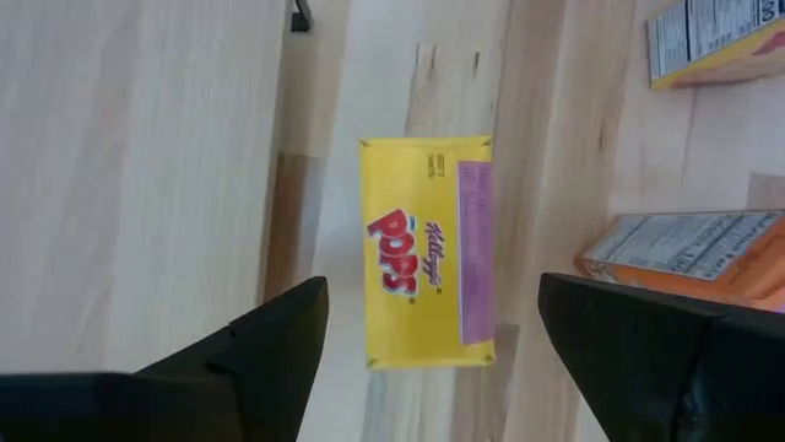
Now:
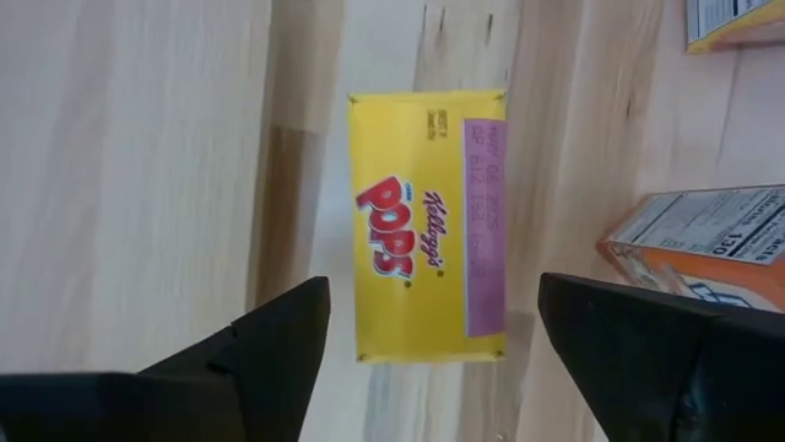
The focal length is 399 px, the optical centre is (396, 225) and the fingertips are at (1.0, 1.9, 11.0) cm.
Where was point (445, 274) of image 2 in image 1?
[443, 292]
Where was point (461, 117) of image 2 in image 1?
[456, 159]
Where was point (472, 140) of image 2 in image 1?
[465, 179]
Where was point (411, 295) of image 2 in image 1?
[414, 309]
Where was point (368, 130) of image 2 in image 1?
[377, 170]
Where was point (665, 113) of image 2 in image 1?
[633, 142]
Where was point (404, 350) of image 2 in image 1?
[408, 356]
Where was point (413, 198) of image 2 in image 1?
[417, 228]
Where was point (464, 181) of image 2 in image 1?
[458, 213]
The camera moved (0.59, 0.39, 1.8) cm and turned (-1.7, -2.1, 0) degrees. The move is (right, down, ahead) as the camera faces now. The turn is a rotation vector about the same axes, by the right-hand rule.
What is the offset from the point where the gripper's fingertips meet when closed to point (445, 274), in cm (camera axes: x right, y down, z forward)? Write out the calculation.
Match in image 1: (443, 292)
Lens distortion: small
Without the rotation = (443, 292) rotated by (1.7, 2.1, 0) degrees = (458, 280)
Shift in x = 458 - 445 = 13 px
Pixels from centre = 458 - 396 = 62 px
Depth = (focal length * move right - pixels from centre * move ahead) / shift = (399 * 0.59 - 62 * 1.8) / 13 = (235.41 - 111.6) / 13 = 123.81 / 13 = 9.5 cm
Right of the camera = (x - centre x) * depth / focal length = (445 - 396) * 9.5 / 399 = 1.2 cm
Down from the camera = (y - centre y) * depth / focal length = (274 - 225) * 9.5 / 399 = 1.2 cm
Offset = (right, down, depth) - fingertips = (1.2, 1.2, 9.5) - (1.0, 1.9, 11.0) = (0.2, -0.7, -1.5) cm
Between the fingers? maybe
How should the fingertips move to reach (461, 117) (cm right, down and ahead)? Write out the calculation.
Match in image 1: (456, 159)
Lens distortion: small
Without the rotation = (456, 159) rotated by (1.7, 2.1, 0) degrees = (471, 146)
Shift in y = 146 - 117 = 29 px
Pixels from centre = 146 - 225 = -79 px
Depth = (focal length * move down - pixels from centre * move ahead) / shift = (399 * 0.39 - (-79) * 1.8) / 29 = (155.61 - (-142.2)) / 29 = 297.81 / 29 = 10.3 cm
Right of the camera = (x - centre x) * depth / focal length = (461 - 396) * 10.3 / 399 = 1.7 cm
Down from the camera = (y - centre y) * depth / focal length = (117 - 225) * 10.3 / 399 = -2.8 cm
Offset = (right, down, depth) - fingertips = (1.7, -2.8, 10.3) - (1.0, 1.9, 11.0) = (0.7, -4.7, -0.7) cm
Between the fingers? no
